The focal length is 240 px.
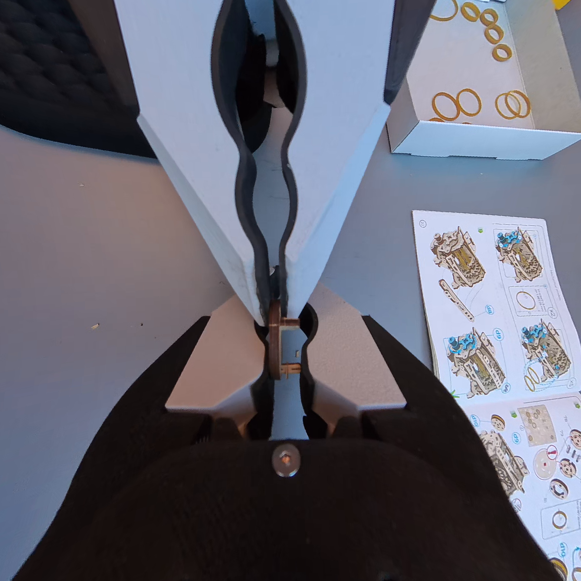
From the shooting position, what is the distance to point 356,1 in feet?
0.17

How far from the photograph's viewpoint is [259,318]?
0.08 m

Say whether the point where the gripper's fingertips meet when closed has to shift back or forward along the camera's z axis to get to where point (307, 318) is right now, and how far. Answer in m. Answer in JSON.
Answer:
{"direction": "back", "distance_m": 0.052}

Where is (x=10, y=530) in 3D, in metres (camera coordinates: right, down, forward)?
(-0.140, 0.120, 0.122)

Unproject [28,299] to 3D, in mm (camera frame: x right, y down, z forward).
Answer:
(-148, 5, 138)

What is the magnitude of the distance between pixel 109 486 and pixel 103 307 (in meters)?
0.12

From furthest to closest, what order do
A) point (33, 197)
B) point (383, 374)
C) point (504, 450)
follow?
1. point (504, 450)
2. point (33, 197)
3. point (383, 374)

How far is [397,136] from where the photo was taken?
19.3 centimetres

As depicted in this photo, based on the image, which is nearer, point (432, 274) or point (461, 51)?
point (432, 274)

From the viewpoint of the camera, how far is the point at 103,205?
15.3 centimetres

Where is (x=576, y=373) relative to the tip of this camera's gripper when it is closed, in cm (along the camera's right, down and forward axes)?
(24.0, 8.2, 5.0)

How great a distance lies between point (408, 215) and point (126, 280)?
0.21 metres

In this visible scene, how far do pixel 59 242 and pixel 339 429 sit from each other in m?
0.18

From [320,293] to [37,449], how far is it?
0.559 ft

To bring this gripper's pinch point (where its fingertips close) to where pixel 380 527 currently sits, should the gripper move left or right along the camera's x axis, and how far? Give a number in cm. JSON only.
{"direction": "right", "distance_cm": 1.7}

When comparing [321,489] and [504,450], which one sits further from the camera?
[504,450]

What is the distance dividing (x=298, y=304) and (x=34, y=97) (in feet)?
0.63

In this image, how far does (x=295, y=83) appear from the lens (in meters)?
0.07

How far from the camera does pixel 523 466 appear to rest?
0.18m

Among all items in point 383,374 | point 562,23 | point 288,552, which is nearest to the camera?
point 288,552

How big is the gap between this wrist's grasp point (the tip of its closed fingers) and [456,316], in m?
0.14

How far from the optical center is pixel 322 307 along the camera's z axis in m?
0.10

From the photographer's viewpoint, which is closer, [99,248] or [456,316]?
[99,248]

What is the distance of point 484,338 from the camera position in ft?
0.63

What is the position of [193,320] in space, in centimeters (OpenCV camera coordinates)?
(-6.1, 1.9, 15.4)

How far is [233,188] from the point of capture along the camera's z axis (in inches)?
2.42

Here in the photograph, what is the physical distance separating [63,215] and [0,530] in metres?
0.17
